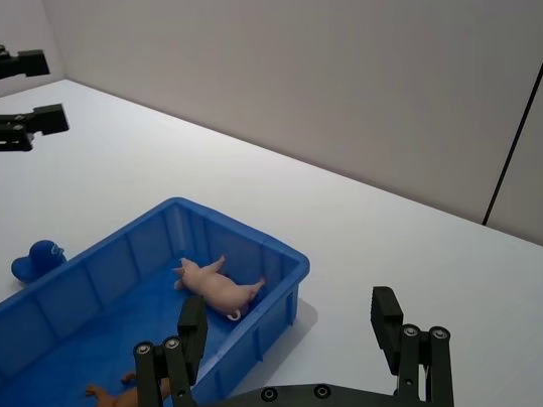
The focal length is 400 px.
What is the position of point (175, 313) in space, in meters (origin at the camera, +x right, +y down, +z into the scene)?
(-0.094, 0.109, 0.391)

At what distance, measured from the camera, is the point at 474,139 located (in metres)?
0.47

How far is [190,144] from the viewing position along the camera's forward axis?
2.258 feet

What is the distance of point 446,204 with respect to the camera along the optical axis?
0.53 meters

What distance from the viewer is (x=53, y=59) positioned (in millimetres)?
950

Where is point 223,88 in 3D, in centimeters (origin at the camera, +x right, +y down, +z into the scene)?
(-8.3, -19.9, 68.4)

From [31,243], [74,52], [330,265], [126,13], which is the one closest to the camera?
[330,265]

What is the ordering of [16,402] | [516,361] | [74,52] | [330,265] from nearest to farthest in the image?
[16,402] → [516,361] → [330,265] → [74,52]

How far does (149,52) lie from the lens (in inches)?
29.75

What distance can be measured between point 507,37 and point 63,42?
93.5cm

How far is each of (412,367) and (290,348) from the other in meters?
0.24

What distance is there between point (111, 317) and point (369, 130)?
1.300ft

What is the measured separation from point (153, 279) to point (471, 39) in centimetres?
42.7

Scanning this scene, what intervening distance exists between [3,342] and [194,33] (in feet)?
1.74

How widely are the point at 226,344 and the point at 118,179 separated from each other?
0.40 m

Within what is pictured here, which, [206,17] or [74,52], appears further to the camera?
[74,52]

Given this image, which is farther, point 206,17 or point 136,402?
point 206,17

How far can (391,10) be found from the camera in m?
0.46

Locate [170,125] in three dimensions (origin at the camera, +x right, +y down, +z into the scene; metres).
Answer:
(-0.189, -0.147, 0.748)

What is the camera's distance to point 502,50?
0.41 metres

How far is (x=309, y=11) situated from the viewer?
520mm

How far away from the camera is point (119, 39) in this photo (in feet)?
2.60
